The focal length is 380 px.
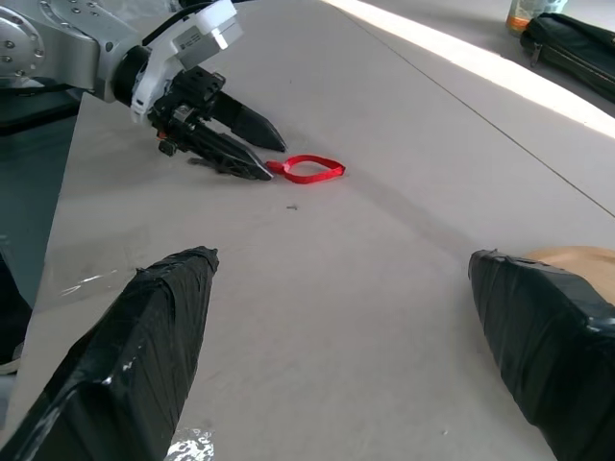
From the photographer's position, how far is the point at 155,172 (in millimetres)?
333

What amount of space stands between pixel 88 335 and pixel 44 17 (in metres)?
0.289

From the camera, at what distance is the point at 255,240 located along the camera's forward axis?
0.277 m

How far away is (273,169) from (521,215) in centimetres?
19.8

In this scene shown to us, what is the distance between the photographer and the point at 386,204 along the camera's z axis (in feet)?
0.979

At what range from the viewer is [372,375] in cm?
20.2

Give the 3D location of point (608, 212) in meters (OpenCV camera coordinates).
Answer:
(0.228, -0.013, 0.277)

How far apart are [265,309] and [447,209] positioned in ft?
0.517

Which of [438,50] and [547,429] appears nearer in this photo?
[547,429]

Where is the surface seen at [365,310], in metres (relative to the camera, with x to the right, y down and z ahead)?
(0.039, 0.049, 0.231)

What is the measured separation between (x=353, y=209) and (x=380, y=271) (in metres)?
0.063

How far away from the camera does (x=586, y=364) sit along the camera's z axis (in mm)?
61

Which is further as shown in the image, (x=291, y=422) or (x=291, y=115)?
(x=291, y=115)

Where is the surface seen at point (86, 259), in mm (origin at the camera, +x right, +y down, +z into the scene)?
(-157, 21, 273)

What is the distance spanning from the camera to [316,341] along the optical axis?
22.0 centimetres

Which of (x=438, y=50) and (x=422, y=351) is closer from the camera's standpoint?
(x=422, y=351)

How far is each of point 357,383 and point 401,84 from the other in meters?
0.354

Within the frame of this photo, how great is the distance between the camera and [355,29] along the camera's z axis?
1.877 feet

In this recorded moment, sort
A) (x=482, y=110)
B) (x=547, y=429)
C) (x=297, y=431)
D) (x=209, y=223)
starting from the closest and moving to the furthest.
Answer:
(x=547, y=429), (x=297, y=431), (x=209, y=223), (x=482, y=110)

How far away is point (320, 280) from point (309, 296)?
0.046 ft

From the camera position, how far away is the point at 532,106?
0.393 meters

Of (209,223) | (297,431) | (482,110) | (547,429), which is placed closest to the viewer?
(547,429)

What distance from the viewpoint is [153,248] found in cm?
27.6
